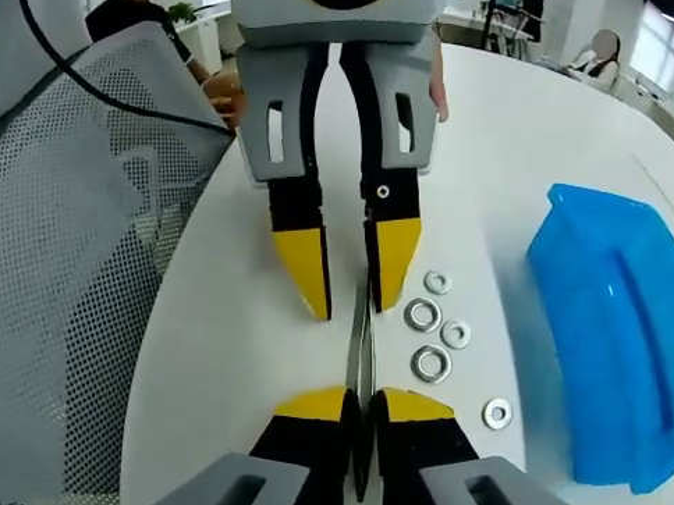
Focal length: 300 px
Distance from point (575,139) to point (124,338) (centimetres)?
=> 53.0cm
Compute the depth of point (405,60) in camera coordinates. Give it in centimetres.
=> 10.5cm
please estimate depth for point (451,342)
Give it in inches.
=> 5.2in
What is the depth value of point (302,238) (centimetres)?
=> 12.4cm
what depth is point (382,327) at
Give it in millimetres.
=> 142mm
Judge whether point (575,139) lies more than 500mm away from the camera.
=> no
